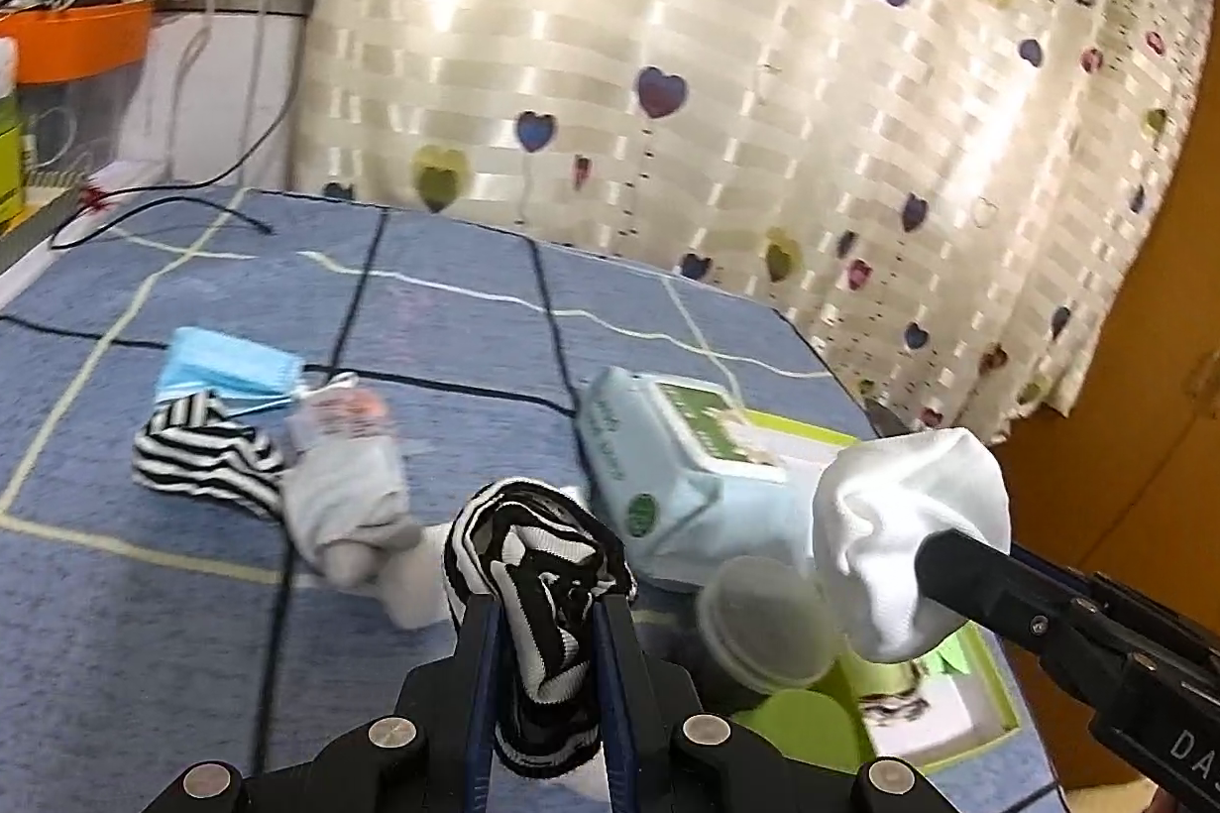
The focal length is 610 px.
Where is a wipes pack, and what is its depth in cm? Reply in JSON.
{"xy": [695, 498], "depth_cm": 29.9}
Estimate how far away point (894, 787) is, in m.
0.061
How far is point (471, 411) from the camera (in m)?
0.383
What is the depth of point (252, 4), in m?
0.506
